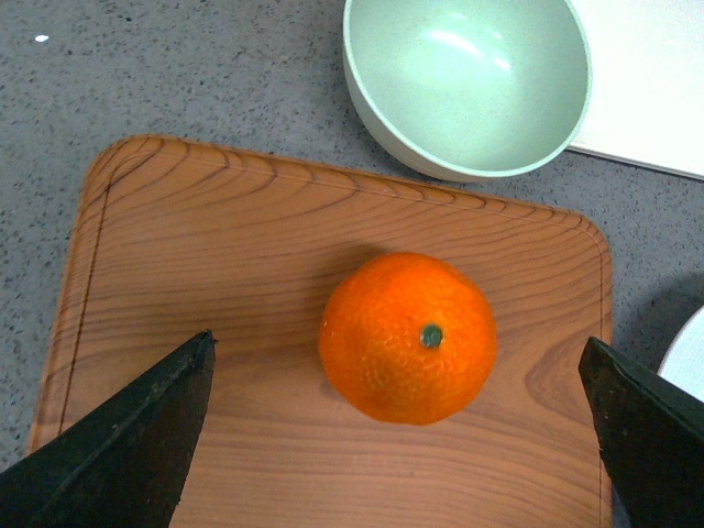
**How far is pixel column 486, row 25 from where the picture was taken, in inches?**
10.2in

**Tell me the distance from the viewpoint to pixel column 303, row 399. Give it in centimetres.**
21.5cm

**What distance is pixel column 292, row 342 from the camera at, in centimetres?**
21.8cm

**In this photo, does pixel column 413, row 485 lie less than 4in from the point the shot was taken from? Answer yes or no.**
no

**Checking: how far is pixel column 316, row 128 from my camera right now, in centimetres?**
25.1cm

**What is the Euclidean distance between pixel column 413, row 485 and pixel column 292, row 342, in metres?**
0.095m

